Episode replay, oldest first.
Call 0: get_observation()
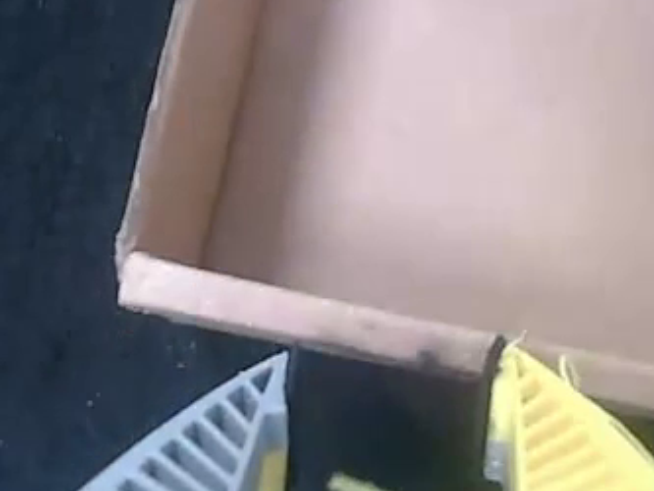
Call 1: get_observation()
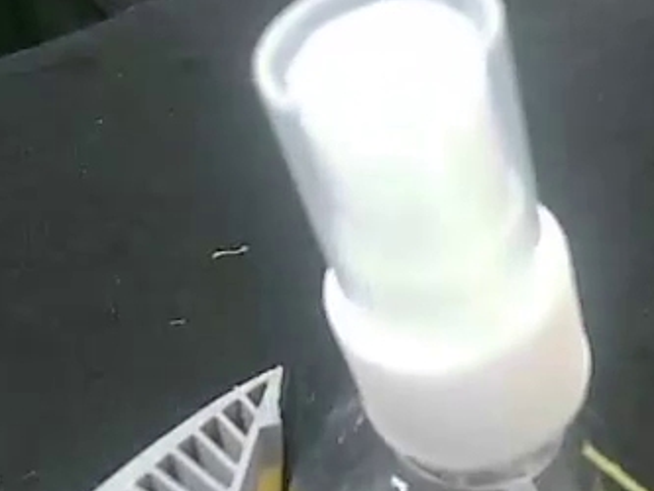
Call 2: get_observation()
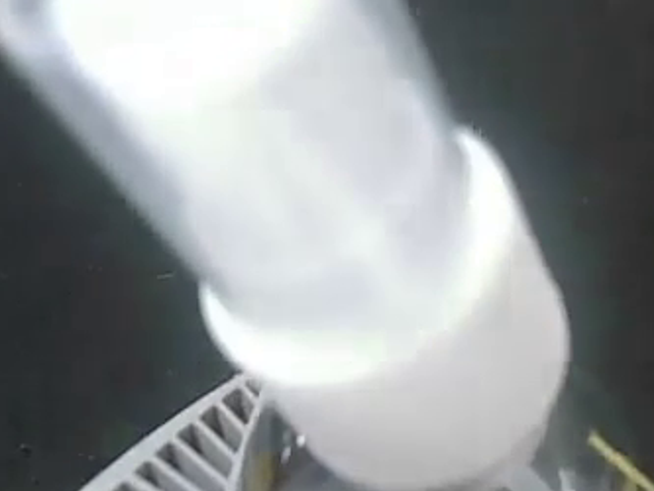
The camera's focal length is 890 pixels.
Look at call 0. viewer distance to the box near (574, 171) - 7.3 in.
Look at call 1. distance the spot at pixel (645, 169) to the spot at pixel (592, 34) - 3.5 in.
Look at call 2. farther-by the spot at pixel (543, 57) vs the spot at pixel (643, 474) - 4.1 in.
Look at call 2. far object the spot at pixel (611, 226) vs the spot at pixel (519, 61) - The spot at pixel (519, 61).
